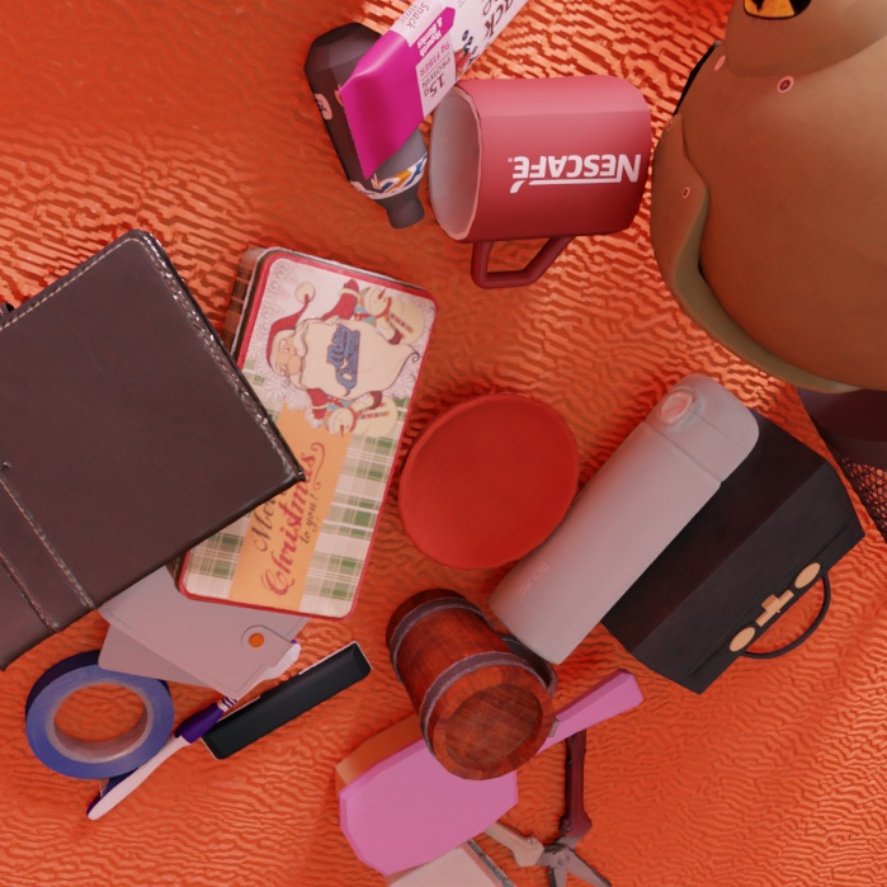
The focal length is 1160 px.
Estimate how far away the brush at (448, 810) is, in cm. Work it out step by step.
Edges: (342, 831), (631, 675)
True span parallel to the image plane ≈ 23.2 cm
Span in pixels = √((631 - 342)² + (831 - 675)²) = 328 px
Distance = focal length · true span / span in pixels = 1160 · 23.2 / 328 = 82.0 cm
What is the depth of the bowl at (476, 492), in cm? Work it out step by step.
Edges: (399, 481), (578, 481)
True span parallel to the image plane ≈ 11.4 cm
Span in pixels = 578 - 399 = 179 px
Distance = focal length · true span / span in pixels = 1160 · 11.4 / 179 = 73.9 cm
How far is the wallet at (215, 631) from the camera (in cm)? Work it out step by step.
Edges: (98, 609), (278, 675)
True span parallel to the image plane ≈ 12.0 cm
Span in pixels = √((278 - 98)² + (675 - 609)²) = 192 px
Distance = focal length · true span / span in pixels = 1160 · 12.0 / 192 = 72.5 cm
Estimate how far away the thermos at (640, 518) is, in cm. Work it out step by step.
Edges: (733, 394), (519, 639)
True span parallel to the image plane ≈ 21.3 cm
Span in pixels = √((733 - 519)² + (639 - 394)²) = 325 px
Distance = focal length · true span / span in pixels = 1160 · 21.3 / 325 = 76.0 cm
